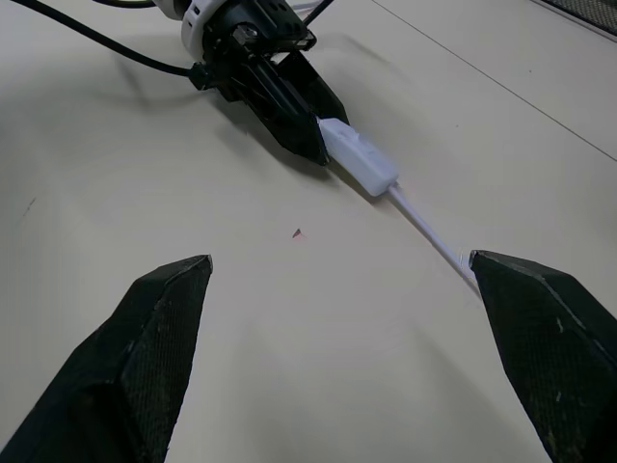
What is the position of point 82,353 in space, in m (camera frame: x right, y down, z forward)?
(-0.036, 0.020, 0.061)

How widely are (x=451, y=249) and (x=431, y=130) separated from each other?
0.106 metres

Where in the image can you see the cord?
(425, 229)

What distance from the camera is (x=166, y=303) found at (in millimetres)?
73

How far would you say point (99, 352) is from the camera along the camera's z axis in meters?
0.060

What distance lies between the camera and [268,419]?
5.08 inches

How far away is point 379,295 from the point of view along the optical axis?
0.192m

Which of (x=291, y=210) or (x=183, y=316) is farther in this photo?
(x=291, y=210)

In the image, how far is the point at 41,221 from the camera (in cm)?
20.7

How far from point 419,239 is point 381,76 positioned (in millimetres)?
167

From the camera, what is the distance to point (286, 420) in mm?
132

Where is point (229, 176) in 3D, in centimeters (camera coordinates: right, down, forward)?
(-4.5, -3.4, 23.6)

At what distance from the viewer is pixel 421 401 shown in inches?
5.67

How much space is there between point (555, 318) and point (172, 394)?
74mm

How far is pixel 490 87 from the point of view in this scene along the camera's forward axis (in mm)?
320

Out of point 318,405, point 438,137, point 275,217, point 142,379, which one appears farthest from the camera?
point 438,137

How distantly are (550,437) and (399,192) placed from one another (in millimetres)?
180

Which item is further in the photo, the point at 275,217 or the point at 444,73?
the point at 444,73
